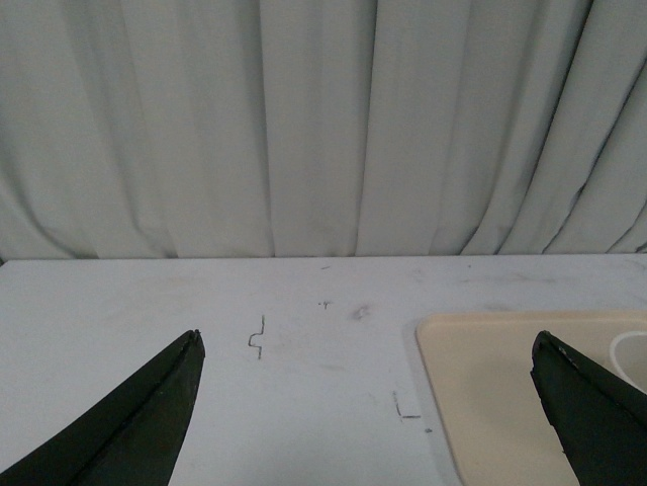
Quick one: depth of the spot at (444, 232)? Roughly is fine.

Depth: 587 mm.

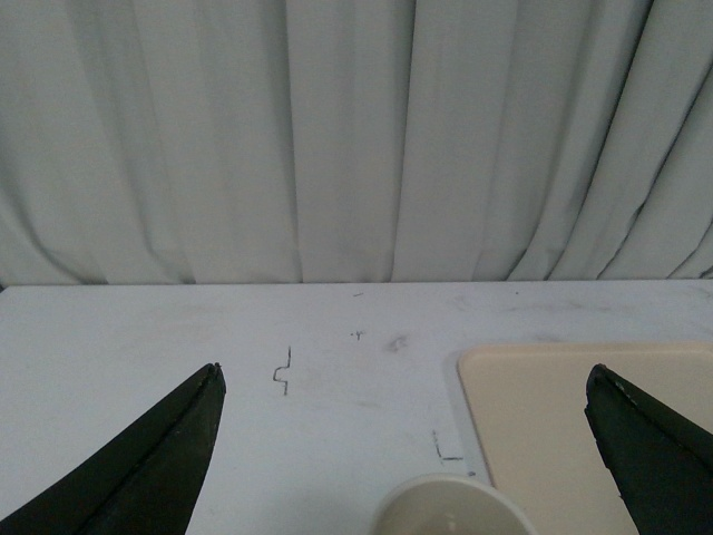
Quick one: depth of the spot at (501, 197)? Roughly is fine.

Depth: 534 mm.

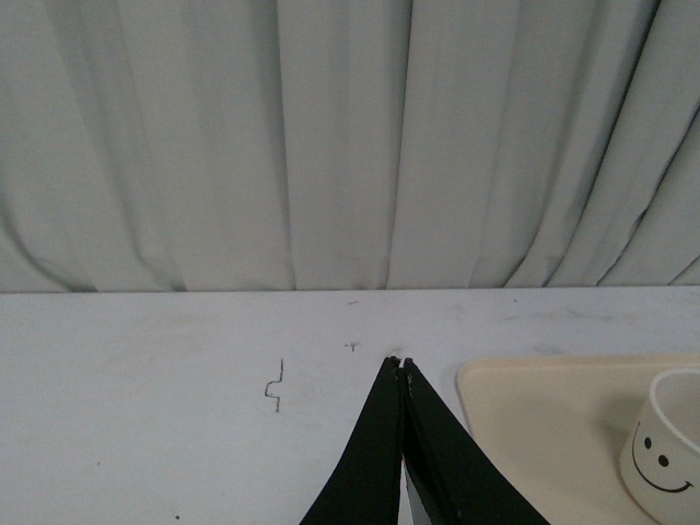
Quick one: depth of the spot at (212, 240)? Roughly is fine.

Depth: 520 mm.

